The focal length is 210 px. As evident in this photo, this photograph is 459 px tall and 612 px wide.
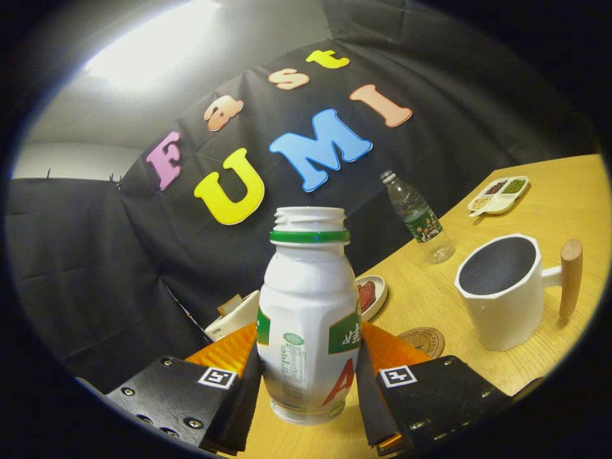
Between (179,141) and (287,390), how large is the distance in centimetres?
126.0

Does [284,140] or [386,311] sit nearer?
[386,311]

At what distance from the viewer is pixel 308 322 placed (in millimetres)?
81

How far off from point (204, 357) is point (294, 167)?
2.715 ft

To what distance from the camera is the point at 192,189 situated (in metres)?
0.881

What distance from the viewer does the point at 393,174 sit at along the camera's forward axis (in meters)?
0.366

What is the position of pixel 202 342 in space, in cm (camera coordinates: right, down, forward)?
(-50.8, 61.4, 77.8)

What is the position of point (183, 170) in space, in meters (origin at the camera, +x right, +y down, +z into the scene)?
(-0.617, -0.347, 0.891)

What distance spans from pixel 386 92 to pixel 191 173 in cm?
104.5

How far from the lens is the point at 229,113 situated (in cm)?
86.4

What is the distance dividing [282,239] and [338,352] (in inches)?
2.67

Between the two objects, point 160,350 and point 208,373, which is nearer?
point 208,373

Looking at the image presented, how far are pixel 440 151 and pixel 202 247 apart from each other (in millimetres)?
1160

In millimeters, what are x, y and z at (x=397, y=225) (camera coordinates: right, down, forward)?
(357, -18, 763)

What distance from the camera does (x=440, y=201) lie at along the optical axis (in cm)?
74.5

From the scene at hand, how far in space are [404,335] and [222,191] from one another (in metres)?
0.887

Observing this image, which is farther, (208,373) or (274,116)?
(274,116)

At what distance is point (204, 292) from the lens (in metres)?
0.841

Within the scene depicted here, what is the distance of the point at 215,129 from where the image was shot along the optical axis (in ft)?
2.872

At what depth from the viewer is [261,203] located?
840 mm

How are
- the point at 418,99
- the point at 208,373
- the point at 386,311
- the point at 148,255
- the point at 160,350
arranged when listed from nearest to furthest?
the point at 208,373 → the point at 386,311 → the point at 160,350 → the point at 418,99 → the point at 148,255

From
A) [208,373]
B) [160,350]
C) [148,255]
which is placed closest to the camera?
[208,373]

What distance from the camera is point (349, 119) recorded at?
78.6 centimetres
